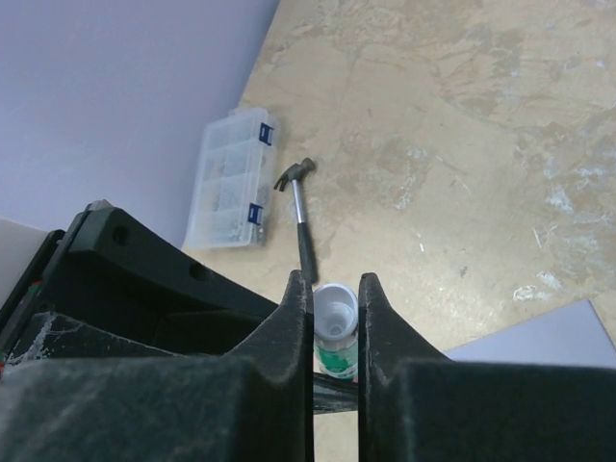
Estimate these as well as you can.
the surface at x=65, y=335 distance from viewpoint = 13.5cm.
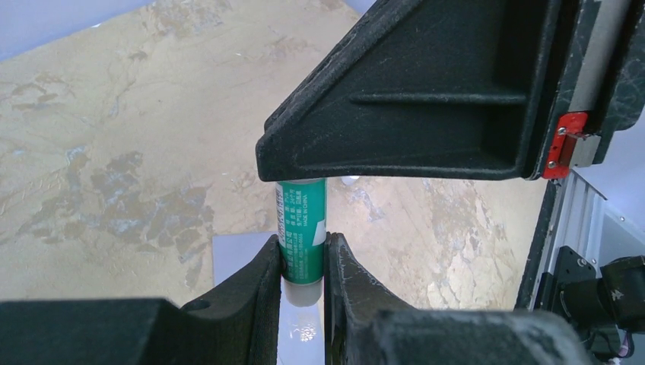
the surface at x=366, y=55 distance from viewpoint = 9.2cm.
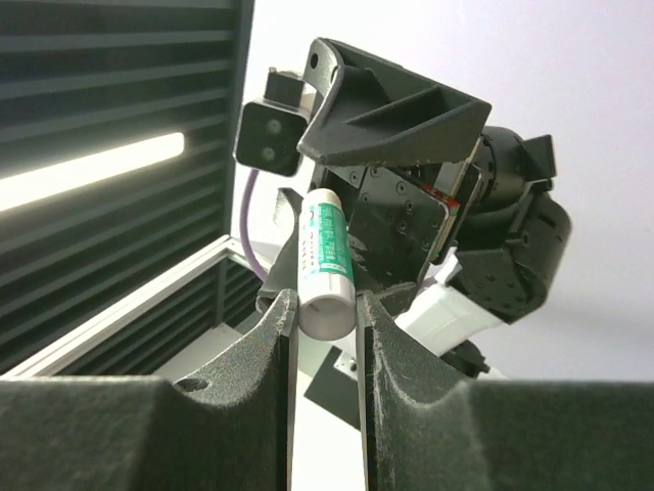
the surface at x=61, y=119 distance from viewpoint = 202.7cm.
